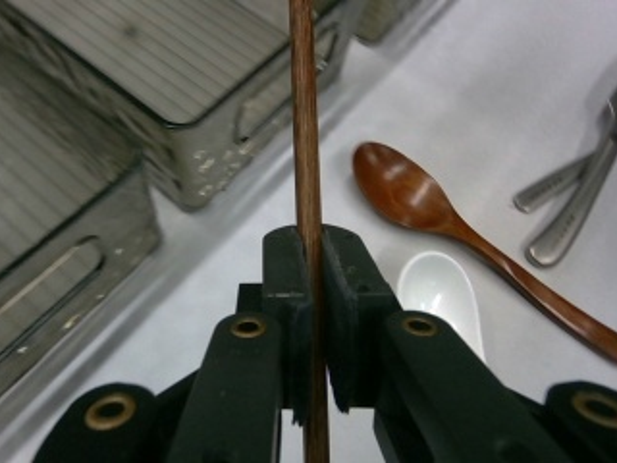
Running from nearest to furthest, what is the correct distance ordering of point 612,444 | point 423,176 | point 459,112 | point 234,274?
point 612,444, point 234,274, point 423,176, point 459,112

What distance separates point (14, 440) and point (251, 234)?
0.471 ft

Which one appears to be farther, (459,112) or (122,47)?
(459,112)

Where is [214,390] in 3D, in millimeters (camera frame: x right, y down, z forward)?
(-13, 22, 56)

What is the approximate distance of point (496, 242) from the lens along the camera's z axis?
0.255 m

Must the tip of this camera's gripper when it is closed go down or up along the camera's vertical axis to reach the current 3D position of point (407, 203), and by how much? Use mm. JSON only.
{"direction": "up", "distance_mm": 23}

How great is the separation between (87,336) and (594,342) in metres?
0.258

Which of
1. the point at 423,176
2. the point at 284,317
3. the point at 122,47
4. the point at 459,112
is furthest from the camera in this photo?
the point at 459,112

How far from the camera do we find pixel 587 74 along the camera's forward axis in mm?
330

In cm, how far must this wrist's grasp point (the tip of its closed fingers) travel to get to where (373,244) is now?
13.1

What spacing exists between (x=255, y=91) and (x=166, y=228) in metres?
0.088

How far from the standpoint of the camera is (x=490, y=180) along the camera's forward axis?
0.896ft

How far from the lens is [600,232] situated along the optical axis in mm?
270

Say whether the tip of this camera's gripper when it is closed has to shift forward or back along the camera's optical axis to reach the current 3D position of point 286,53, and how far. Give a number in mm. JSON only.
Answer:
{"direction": "forward", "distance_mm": 74}

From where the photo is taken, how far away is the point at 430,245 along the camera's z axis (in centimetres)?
24.6

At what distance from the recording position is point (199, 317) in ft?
0.674

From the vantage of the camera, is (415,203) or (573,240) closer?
(415,203)

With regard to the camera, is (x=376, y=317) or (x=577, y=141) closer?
(x=376, y=317)

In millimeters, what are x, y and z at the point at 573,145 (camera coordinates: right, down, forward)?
(179, -58, 298)

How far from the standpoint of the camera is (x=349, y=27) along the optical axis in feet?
0.799

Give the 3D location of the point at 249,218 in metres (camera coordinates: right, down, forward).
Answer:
(-0.033, -0.007, 0.233)

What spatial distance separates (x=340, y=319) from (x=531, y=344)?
0.190 metres

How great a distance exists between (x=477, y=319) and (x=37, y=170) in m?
0.250

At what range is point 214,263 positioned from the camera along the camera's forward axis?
0.219 metres

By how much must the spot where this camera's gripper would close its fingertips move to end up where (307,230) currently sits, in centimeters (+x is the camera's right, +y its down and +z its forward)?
(0.0, -0.8, -0.9)

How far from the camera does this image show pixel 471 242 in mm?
237

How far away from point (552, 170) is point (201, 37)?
0.250 metres
